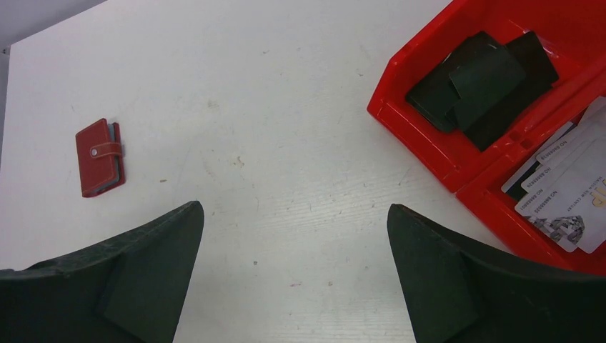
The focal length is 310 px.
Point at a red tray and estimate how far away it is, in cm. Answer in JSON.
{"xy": [418, 139], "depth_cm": 29.2}
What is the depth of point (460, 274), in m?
0.08
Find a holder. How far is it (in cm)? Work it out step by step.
Position in the image: (100, 158)
Edges: (96, 122), (104, 192)
Size in the image = √((104 - 96)² + (192 - 122)²) = 70 px
Physical size ≈ 11.2 cm
Depth = focal length · physical size / size in the image = 310 · 11.2 / 70 = 49.6 cm
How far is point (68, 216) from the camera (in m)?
0.50
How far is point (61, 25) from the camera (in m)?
0.60
